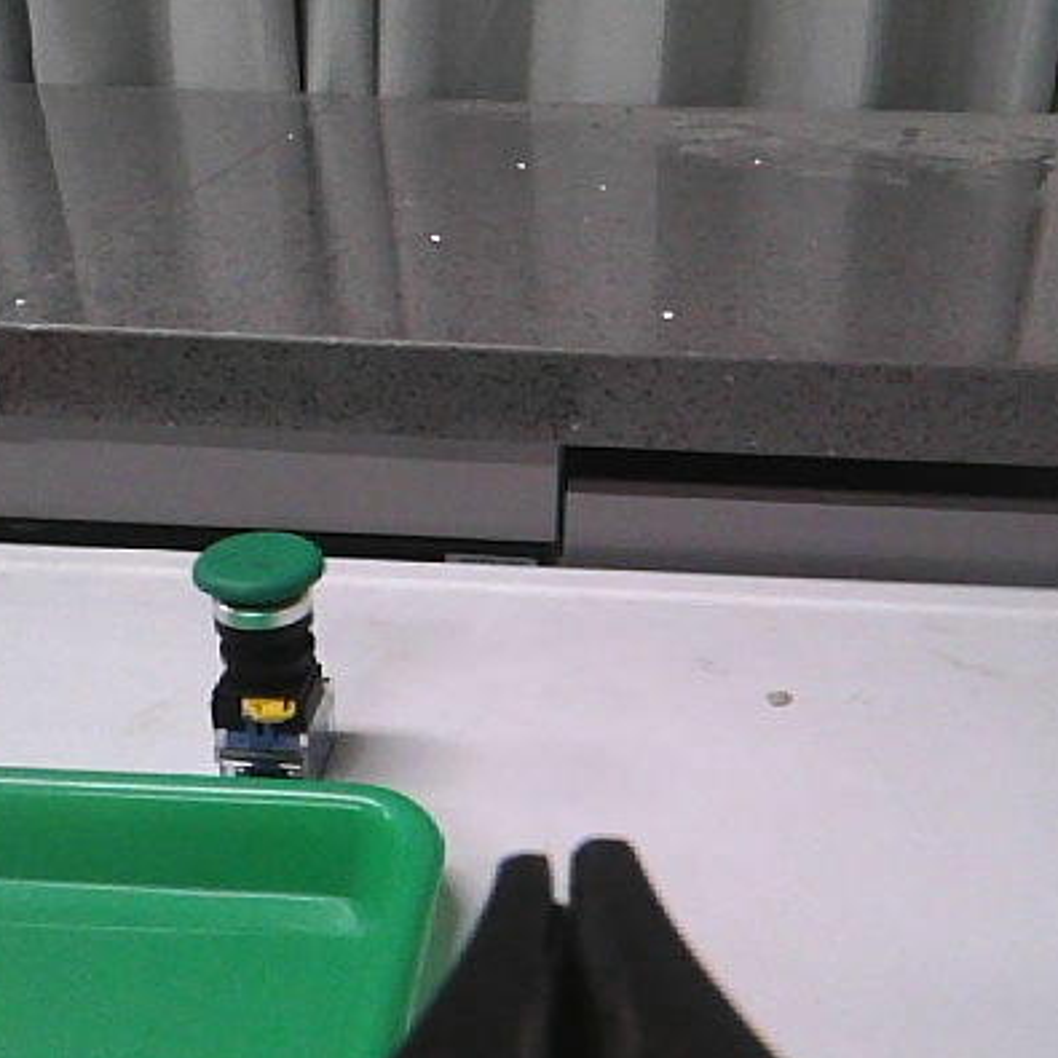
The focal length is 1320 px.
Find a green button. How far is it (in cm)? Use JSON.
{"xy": [245, 566], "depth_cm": 38.7}
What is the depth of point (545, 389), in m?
0.510
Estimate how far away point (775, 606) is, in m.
0.528
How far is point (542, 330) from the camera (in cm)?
52.5
